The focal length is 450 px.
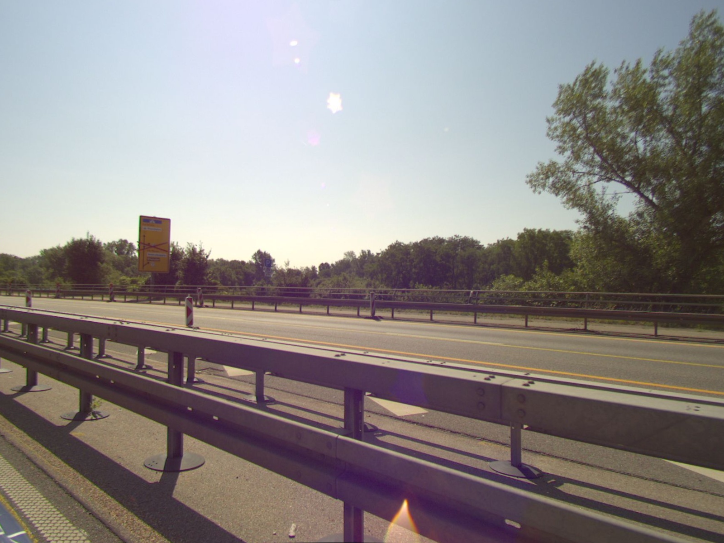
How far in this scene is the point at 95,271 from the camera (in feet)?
163

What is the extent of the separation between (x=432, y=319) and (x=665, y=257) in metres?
10.2

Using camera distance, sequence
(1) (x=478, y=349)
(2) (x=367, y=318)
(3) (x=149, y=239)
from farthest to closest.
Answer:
1. (3) (x=149, y=239)
2. (2) (x=367, y=318)
3. (1) (x=478, y=349)

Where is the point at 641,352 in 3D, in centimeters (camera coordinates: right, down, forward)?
(700, 198, 1178)

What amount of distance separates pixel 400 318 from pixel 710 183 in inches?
509

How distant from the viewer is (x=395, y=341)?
13382 millimetres

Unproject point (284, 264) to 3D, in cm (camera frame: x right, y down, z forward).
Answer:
(-584, -50, 3343)

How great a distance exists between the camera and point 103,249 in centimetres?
5197

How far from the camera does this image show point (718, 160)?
17306 mm

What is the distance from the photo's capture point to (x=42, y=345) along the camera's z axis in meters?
11.0

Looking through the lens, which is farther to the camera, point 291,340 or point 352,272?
point 352,272

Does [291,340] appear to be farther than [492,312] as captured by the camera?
No

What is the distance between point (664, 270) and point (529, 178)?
781 cm

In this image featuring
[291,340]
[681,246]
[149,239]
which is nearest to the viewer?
[291,340]

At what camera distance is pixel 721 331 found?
15.5 m

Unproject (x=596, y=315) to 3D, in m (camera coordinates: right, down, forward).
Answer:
(7.76, 1.42, 15.45)

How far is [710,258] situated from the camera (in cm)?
1918

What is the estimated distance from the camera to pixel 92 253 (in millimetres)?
50428

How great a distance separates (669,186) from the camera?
1961cm

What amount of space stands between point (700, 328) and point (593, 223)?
6263 mm

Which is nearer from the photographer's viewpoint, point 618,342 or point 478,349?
point 478,349

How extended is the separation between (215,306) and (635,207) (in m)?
24.5

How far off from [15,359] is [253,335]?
7065 millimetres
